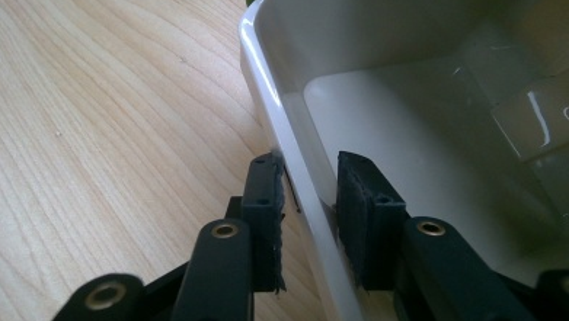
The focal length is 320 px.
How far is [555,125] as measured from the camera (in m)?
0.170

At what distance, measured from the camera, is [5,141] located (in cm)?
14.8

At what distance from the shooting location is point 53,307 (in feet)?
0.422

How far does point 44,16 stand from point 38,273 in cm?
14.2

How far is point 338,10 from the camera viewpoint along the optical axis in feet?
0.498

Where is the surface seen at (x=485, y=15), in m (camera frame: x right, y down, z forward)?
(0.116, -0.084, 0.180)

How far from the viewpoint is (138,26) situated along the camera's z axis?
0.185 metres

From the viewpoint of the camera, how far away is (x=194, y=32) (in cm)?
19.1

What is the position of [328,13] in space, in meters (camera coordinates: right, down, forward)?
(0.021, -0.071, 0.150)

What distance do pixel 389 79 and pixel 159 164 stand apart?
0.477 feet

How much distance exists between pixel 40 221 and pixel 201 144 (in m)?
0.078

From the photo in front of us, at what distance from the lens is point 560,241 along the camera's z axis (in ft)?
0.572

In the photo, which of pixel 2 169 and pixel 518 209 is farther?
pixel 518 209

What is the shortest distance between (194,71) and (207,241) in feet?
0.455

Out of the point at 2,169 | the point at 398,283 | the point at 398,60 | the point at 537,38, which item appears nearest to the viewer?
the point at 398,283

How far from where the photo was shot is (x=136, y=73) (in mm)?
174

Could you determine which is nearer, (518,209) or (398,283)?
(398,283)

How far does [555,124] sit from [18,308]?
0.268 meters

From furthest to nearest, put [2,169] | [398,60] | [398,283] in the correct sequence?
1. [398,60]
2. [2,169]
3. [398,283]

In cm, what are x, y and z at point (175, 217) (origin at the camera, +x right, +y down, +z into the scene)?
(-5.1, 2.7, 14.9)

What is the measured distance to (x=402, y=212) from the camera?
7.1 cm

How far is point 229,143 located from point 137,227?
0.196ft
